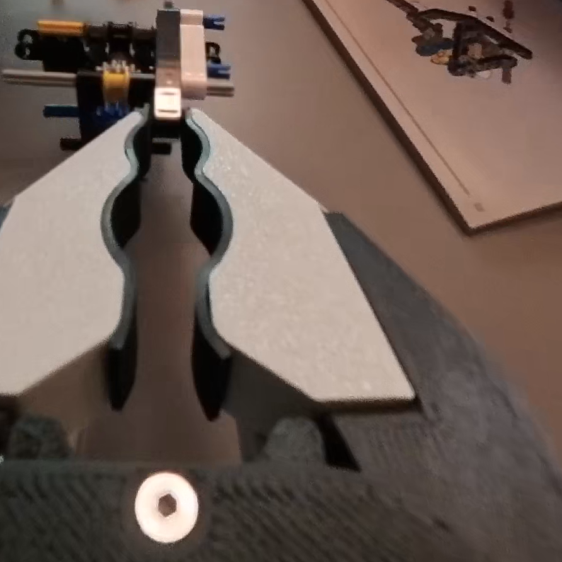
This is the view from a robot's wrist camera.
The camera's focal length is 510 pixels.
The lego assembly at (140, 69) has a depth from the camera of 147 millimeters.
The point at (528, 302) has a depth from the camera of 209 millimeters.
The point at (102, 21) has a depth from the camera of 227 millimeters.
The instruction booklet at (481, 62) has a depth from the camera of 250 millimeters.
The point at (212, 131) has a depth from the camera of 114 millimeters.
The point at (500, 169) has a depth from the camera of 228 millimeters.
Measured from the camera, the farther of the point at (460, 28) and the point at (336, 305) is the point at (460, 28).
